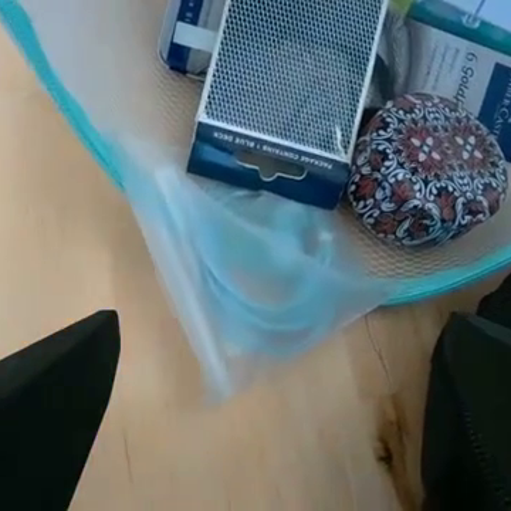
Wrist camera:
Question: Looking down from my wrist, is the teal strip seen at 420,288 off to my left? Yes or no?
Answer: No.

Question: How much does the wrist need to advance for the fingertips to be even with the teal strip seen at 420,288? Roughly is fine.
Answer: 8 centimeters.

